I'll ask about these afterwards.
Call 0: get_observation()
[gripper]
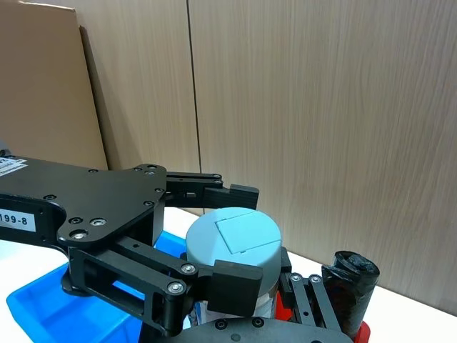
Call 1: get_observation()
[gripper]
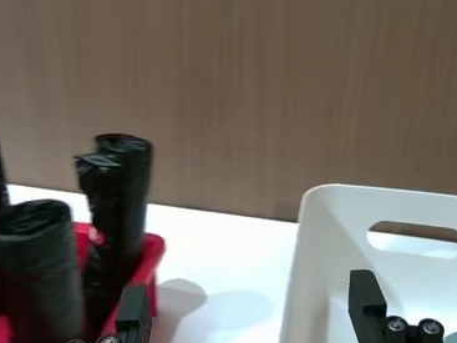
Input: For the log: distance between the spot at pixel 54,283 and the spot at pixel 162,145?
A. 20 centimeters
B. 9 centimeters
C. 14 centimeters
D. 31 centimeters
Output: D. 31 centimeters
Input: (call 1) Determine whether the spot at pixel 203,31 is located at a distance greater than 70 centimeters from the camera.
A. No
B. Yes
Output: A. No
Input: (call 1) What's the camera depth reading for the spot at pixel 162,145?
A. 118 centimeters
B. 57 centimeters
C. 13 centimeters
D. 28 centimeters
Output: B. 57 centimeters
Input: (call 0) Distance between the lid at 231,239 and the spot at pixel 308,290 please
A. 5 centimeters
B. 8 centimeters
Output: A. 5 centimeters
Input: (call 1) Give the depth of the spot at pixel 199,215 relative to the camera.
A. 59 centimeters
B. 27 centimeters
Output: A. 59 centimeters
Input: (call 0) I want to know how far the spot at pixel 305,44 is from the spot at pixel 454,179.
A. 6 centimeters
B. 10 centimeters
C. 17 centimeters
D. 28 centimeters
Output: D. 28 centimeters
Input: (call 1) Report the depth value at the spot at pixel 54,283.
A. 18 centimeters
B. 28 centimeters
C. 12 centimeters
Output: B. 28 centimeters
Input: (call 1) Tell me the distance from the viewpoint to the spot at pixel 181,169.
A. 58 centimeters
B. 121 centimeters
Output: A. 58 centimeters
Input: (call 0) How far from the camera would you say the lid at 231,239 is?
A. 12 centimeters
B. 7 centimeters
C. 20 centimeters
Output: A. 12 centimeters
